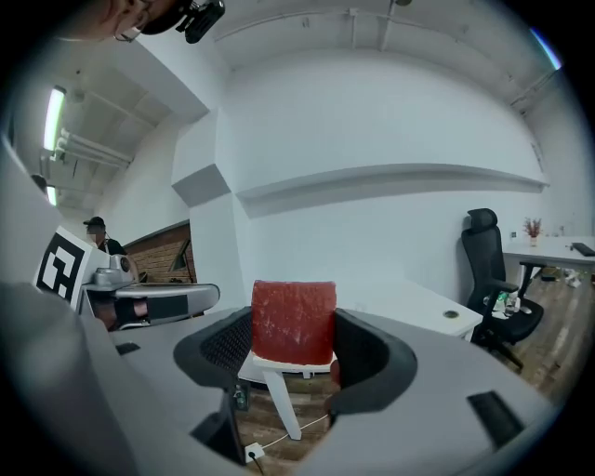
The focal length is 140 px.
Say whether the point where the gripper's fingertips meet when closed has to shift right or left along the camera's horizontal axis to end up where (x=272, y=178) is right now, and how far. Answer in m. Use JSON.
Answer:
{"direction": "left", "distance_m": 0.137}

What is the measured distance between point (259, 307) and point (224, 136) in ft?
3.486

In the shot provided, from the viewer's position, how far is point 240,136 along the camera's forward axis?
2.690 feet

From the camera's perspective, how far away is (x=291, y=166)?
75.8 cm

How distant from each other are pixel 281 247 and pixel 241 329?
0.836 metres

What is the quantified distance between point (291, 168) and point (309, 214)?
0.300 m

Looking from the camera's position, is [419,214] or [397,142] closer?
[397,142]

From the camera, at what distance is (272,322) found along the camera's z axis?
0.098 m

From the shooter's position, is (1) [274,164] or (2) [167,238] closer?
(1) [274,164]

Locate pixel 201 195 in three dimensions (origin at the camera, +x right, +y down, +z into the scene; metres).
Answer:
(-0.631, -0.279, 0.799)

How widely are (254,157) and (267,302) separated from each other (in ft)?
3.041

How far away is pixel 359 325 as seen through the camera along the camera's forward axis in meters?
0.072

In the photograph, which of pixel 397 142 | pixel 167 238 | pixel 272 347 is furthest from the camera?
pixel 167 238

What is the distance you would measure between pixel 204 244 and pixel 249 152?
0.670m

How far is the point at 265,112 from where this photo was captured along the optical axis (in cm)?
79.4

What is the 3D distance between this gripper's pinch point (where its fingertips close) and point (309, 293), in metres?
0.019

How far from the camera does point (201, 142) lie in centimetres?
68.0

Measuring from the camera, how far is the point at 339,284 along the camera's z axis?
2.796 feet

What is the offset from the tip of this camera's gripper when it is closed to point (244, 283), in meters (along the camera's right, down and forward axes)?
(-0.305, 0.213, 0.679)

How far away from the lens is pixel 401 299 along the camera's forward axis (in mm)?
555

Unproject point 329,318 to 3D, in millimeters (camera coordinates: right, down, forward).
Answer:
(24, 61, 97)

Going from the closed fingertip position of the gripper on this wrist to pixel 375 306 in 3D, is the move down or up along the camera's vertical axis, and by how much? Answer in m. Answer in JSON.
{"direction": "down", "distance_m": 0.264}

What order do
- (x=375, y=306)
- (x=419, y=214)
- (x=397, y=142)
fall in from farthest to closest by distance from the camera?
(x=419, y=214)
(x=397, y=142)
(x=375, y=306)

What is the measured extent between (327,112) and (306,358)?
44.43 inches

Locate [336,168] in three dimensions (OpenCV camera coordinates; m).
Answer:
(0.213, -0.384, 0.718)

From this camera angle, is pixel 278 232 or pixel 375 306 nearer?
pixel 375 306

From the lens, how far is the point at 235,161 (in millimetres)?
819
